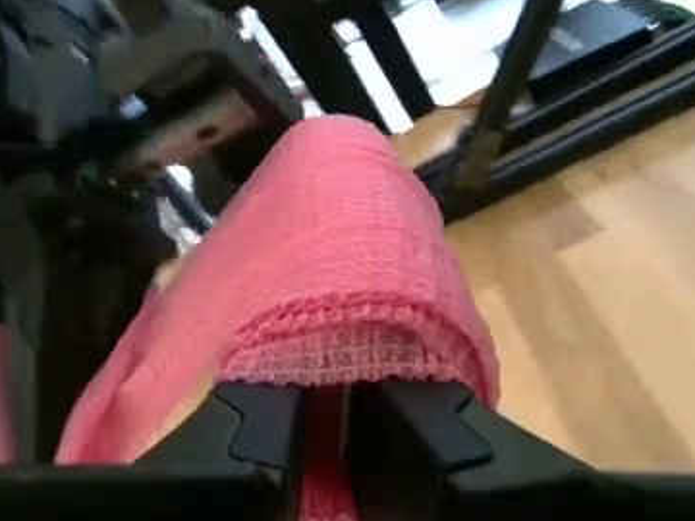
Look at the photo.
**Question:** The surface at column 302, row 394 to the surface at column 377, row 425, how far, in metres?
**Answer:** It comes to 0.010 metres.

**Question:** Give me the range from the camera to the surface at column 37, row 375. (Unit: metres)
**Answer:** Close to 0.165 metres.

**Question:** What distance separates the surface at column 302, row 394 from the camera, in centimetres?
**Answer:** Around 7.8 centimetres.

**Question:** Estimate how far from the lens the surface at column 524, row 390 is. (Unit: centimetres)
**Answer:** About 38.3 centimetres.

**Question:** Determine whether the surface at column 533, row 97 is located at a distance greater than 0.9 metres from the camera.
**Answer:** no

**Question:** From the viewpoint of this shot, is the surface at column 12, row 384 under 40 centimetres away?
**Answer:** yes

